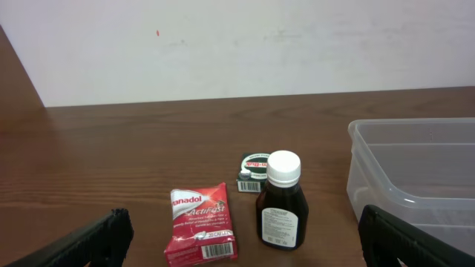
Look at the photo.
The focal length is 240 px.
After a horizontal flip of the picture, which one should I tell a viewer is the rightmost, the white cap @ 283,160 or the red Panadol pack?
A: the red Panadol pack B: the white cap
A
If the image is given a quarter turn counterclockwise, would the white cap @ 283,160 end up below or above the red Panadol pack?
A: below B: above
B
